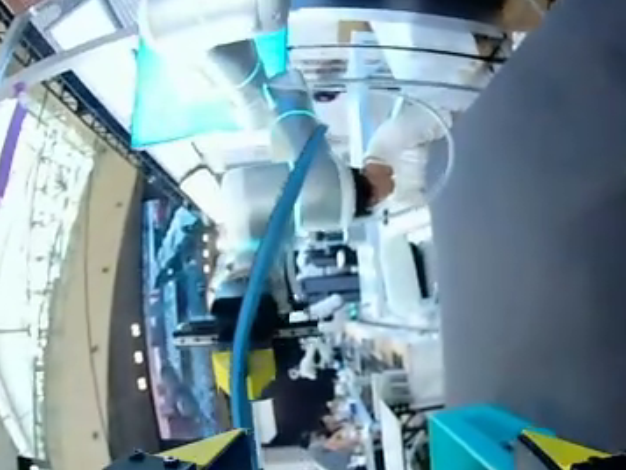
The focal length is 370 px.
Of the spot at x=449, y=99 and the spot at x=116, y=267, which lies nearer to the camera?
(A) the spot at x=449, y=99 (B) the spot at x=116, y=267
(A)
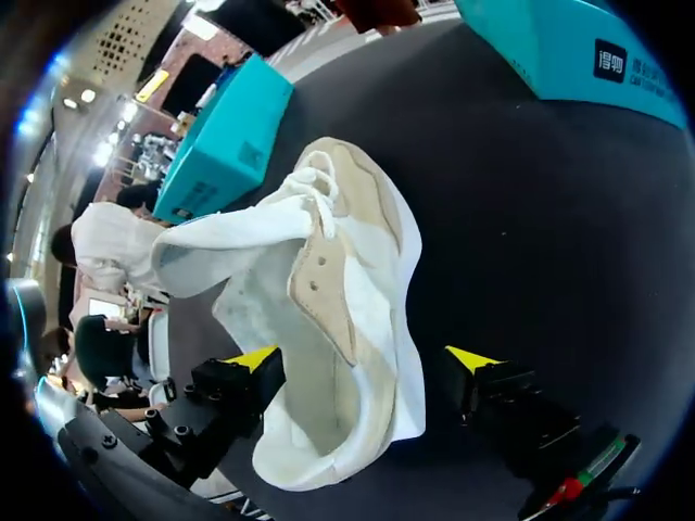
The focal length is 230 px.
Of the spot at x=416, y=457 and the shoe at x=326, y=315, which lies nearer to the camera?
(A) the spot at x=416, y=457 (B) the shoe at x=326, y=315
(B)
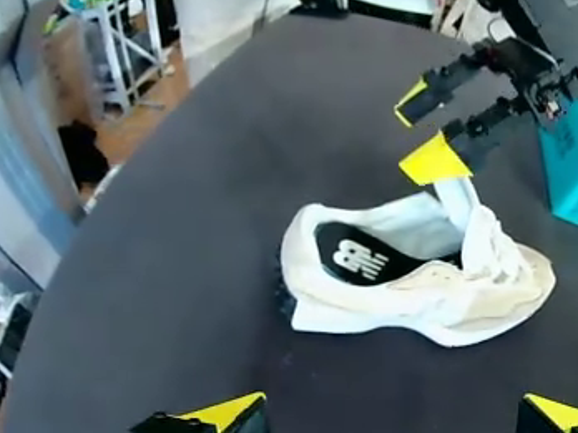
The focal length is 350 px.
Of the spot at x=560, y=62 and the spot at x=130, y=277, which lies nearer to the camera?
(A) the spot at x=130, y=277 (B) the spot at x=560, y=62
(B)
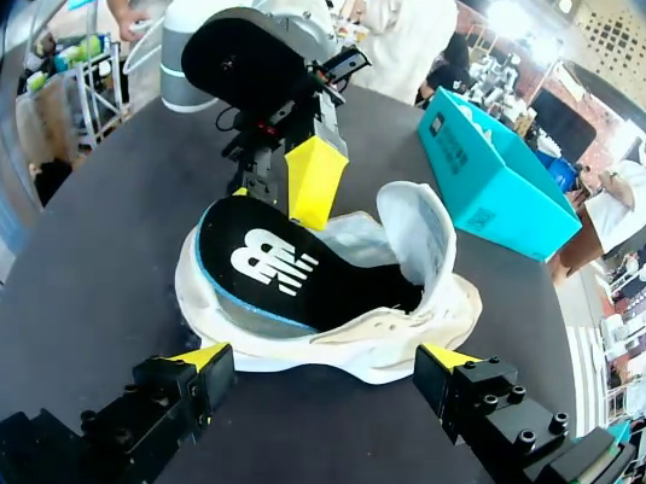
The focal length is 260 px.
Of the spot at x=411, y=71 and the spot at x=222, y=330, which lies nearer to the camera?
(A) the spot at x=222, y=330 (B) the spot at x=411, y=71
(A)
